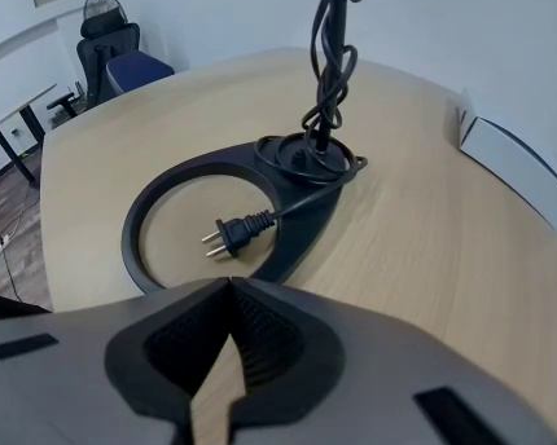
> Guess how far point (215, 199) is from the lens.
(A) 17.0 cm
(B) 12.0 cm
(A)
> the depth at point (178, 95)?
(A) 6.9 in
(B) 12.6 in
(B)
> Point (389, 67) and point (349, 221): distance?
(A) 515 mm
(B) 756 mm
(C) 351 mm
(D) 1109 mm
(B)
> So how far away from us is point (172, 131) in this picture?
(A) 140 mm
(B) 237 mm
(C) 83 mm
(B)
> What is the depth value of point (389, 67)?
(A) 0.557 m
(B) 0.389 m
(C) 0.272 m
(A)
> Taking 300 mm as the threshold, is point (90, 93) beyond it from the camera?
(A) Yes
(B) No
(A)
